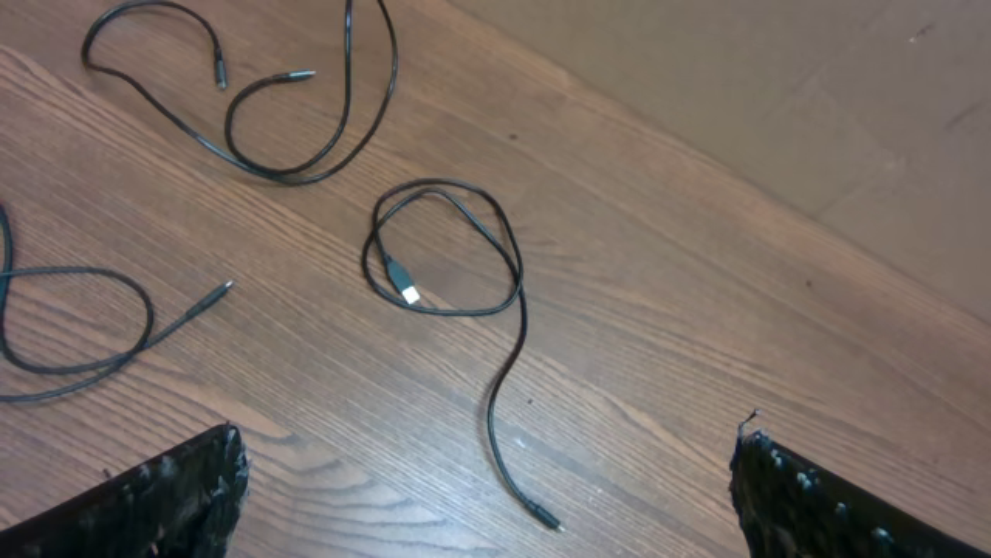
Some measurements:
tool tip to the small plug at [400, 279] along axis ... 33.8 centimetres.
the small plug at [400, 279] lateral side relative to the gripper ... Left.
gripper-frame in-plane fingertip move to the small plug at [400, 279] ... Left: 8.7 centimetres, down: 12.8 centimetres.
